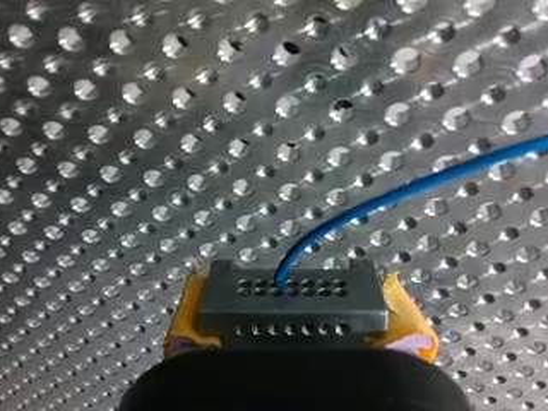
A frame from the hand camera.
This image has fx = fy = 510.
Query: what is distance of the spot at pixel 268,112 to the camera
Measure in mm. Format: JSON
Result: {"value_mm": 195}
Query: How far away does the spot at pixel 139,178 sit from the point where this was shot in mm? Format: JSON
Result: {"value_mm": 229}
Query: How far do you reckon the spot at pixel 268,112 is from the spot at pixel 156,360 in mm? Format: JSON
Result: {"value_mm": 193}
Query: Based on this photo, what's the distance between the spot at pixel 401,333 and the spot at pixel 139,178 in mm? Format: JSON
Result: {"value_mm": 150}
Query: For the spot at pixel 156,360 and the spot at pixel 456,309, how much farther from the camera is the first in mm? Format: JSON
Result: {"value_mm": 76}
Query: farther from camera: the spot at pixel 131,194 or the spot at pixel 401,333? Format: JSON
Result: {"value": "spot at pixel 131,194"}
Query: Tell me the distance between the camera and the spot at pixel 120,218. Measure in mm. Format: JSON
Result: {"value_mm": 246}
